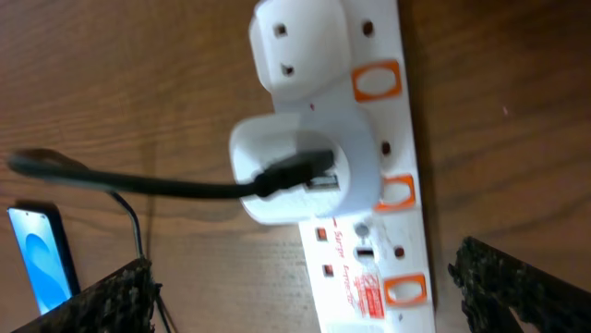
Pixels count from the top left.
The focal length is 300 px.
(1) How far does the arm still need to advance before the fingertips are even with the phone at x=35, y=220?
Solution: 6.8 inches
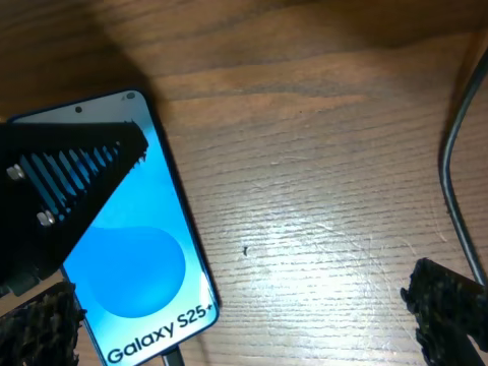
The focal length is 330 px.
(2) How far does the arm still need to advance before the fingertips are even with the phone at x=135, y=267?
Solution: 3.3 inches
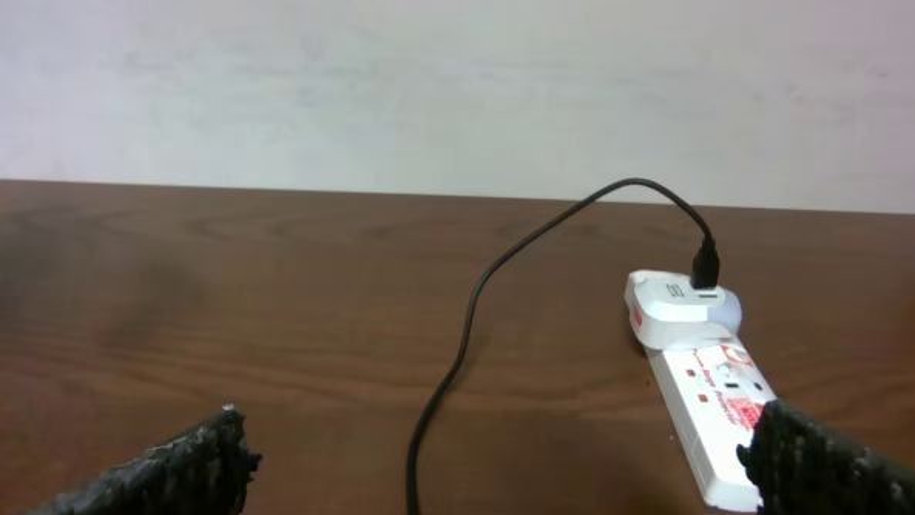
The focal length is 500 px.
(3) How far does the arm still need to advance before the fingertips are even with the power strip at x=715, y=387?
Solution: 6.9 inches
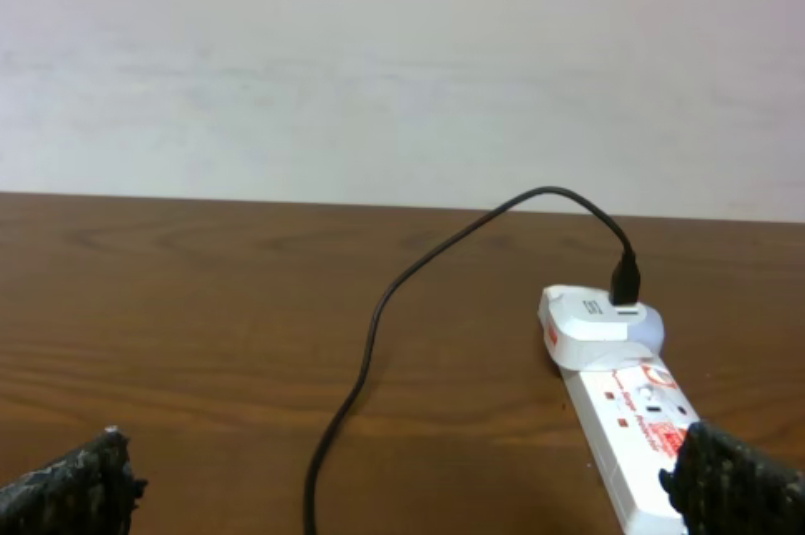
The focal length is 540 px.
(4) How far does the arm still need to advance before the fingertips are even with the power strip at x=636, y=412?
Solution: 6.9 inches
